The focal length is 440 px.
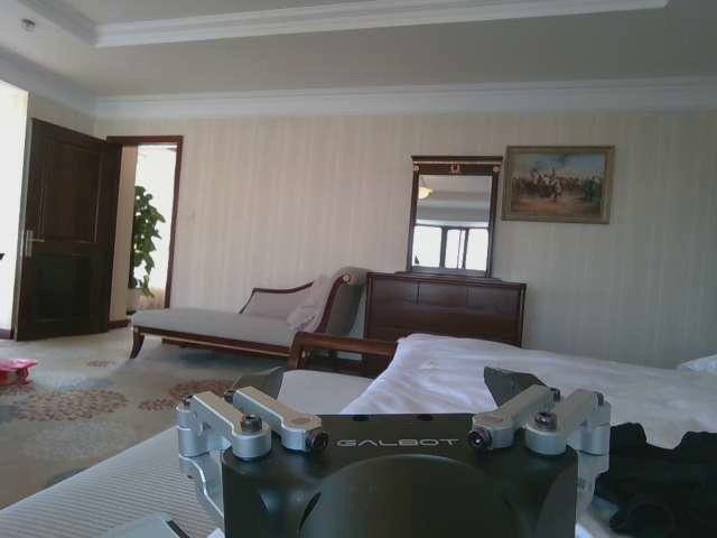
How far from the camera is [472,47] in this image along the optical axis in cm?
303.9

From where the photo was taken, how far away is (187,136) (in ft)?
14.228

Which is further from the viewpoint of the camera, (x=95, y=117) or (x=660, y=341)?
(x=95, y=117)

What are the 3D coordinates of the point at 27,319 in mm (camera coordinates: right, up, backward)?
(-2959, -401, -3902)

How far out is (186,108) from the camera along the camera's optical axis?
434.4cm

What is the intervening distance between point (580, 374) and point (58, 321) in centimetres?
454.8

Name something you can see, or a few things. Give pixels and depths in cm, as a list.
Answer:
- black clothes (661, 482): 46.1 cm

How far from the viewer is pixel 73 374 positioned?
299.4 centimetres

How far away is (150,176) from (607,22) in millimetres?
4295

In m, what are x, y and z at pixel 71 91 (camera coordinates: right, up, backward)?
(-2.827, 1.802, -4.291)

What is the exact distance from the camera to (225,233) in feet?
13.823

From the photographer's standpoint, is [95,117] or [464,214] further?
[95,117]

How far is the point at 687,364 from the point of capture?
67.42 inches

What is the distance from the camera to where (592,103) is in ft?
11.228

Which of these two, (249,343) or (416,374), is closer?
(416,374)

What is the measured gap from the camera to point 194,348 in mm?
4113

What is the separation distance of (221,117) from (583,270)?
11.550ft

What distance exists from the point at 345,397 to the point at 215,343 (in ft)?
7.244
